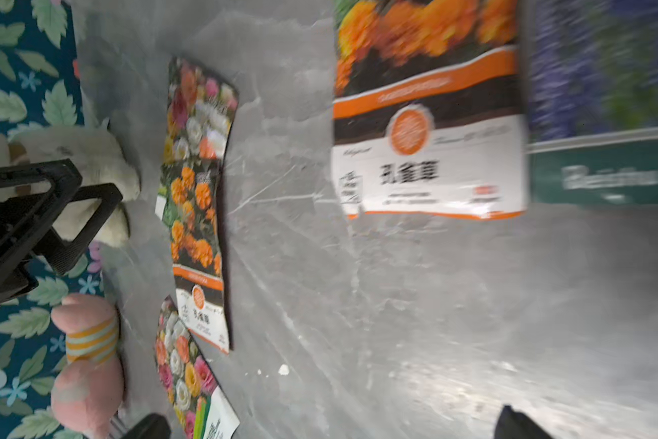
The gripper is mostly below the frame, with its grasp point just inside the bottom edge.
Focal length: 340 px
the marigold packet at pixel column 429, row 124 side relative to gripper (left/right) = right
lateral correction for the rose packet at pixel column 205, row 413 = left
the rose packet at pixel column 205, row 413 forward distance from tips along the tool axis = 19.7 centimetres
